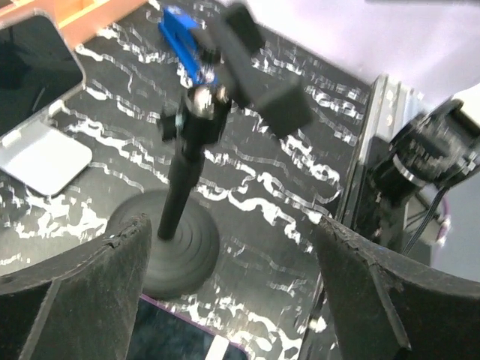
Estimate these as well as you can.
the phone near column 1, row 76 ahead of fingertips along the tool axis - 15.4 centimeters.
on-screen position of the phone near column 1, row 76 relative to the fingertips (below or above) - Above.
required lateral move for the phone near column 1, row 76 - Left.
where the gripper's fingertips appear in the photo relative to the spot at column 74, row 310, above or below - Above.
